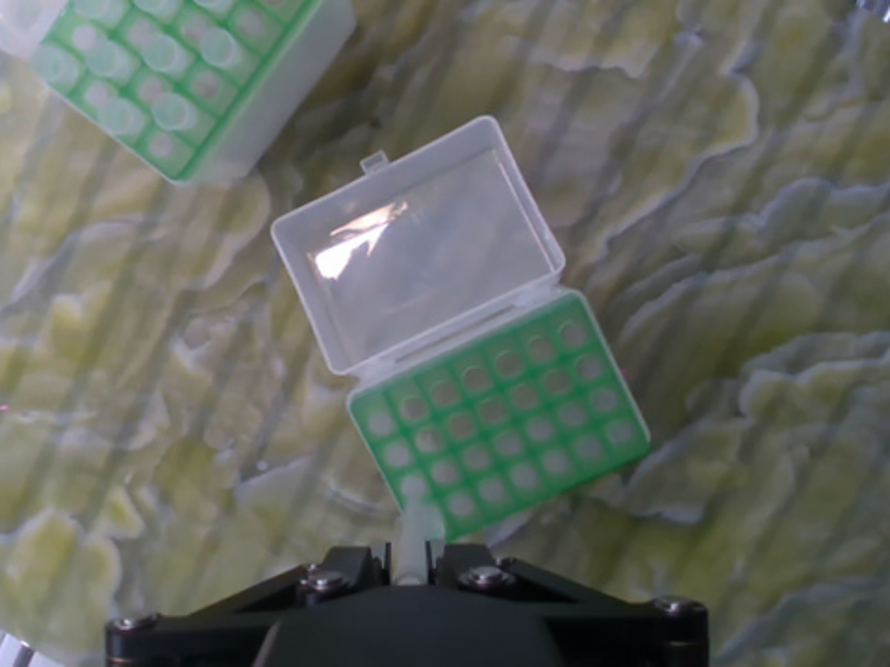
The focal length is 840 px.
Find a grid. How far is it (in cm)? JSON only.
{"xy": [505, 423], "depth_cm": 39.7}
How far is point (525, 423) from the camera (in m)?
0.396
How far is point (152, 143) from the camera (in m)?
0.375
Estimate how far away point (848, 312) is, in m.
0.519
